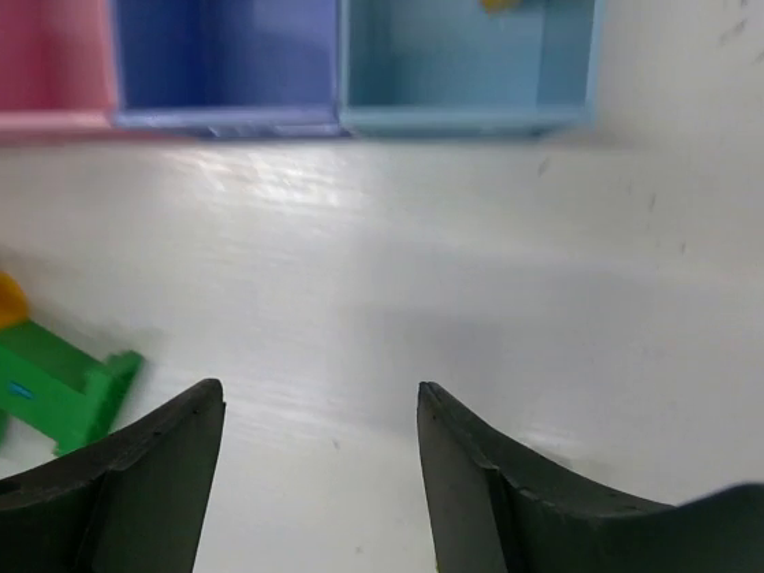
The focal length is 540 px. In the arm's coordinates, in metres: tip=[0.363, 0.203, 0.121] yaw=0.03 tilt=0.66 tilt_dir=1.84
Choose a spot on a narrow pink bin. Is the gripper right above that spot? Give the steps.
Narrow pink bin: pixel (6, 67)
Going straight down, the gripper lands at: (369, 313)
Gap right in the picture ≈ -0.147 m
Gap up in the picture ≈ 0.105 m
Picture right, in the arm's axes = (cos(yaw), sin(yaw)) = (cos(0.03), sin(0.03)) = (1.000, 0.030)
Picture up, in the arm's axes = (-sin(yaw), cos(yaw)) = (-0.030, 1.000)
Move = gap right * picture right + gap up * picture up = -0.147 * (1.000, 0.030) + 0.105 * (-0.030, 1.000) = (-0.150, 0.101) m
New position = tip + move = (0.363, 0.203) + (-0.150, 0.101) = (0.213, 0.304) m
Distance to move = sqrt((-0.150)^2 + 0.101^2) = 0.181 m
Lined up (within 0.02 m)? 0.181 >= 0.02, so no
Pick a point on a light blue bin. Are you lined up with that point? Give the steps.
Light blue bin: pixel (431, 67)
Going straight down, the gripper lands at: (369, 313)
Gap right in the picture ≈ 0.025 m
Gap up in the picture ≈ 0.105 m
Picture right, in the arm's axes = (cos(yaw), sin(yaw)) = (cos(0.03), sin(0.03)) = (1.000, 0.030)
Picture up, in the arm's axes = (-sin(yaw), cos(yaw)) = (-0.030, 1.000)
Move = gap right * picture right + gap up * picture up = 0.025 * (1.000, 0.030) + 0.105 * (-0.030, 1.000) = (0.022, 0.106) m
New position = tip + move = (0.363, 0.203) + (0.022, 0.106) = (0.385, 0.309) m
Distance to move = sqrt(0.022^2 + 0.106^2) = 0.108 m
Lined up (within 0.02 m)? 0.108 >= 0.02, so no
